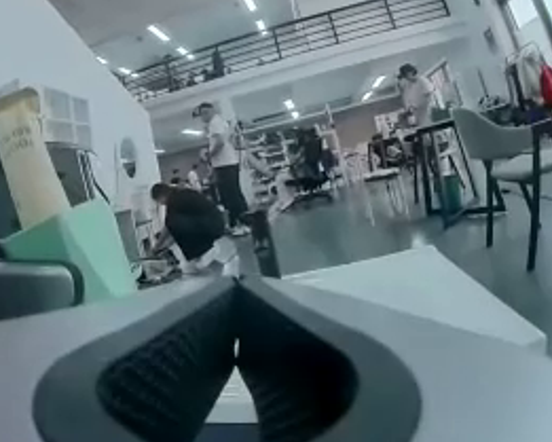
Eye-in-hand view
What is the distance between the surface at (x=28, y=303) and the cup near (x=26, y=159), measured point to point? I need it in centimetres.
10.2 centimetres
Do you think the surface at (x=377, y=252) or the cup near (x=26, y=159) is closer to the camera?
The cup near (x=26, y=159)
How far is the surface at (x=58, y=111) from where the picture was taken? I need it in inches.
96.8 inches
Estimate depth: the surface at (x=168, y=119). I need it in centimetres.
618.9 centimetres
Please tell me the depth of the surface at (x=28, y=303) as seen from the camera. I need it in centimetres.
12.9 centimetres
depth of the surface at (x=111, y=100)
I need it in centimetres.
354.7 centimetres
